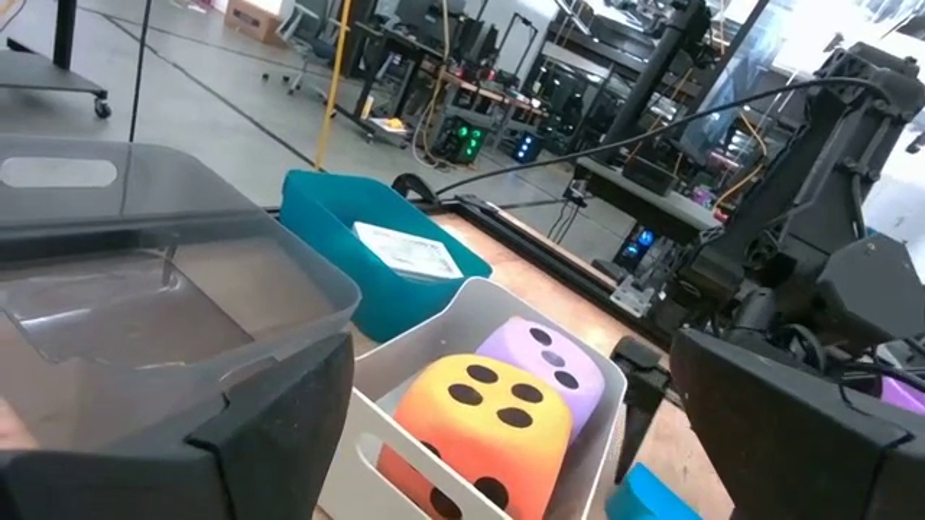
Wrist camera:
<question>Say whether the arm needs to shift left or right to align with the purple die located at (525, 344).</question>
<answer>Right.</answer>
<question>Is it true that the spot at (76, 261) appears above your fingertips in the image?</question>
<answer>Yes.</answer>
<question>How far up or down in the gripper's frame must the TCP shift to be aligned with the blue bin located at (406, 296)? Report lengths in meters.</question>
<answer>Down 0.09 m.</answer>
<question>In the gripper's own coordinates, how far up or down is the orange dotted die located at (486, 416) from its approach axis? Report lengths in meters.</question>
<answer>Down 0.09 m.</answer>
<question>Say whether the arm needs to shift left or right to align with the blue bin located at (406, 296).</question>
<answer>Left.</answer>
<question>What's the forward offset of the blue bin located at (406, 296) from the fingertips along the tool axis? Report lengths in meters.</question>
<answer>0.23 m.</answer>
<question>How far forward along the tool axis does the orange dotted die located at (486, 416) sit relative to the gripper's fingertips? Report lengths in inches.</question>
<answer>3 in.</answer>
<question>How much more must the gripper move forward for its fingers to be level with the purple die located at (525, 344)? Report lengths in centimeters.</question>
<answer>17 cm.</answer>
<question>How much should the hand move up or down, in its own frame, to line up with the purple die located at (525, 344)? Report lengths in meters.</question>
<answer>Down 0.10 m.</answer>
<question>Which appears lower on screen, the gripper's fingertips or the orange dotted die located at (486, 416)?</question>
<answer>The orange dotted die located at (486, 416).</answer>
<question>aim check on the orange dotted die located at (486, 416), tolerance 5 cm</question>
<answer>No.</answer>
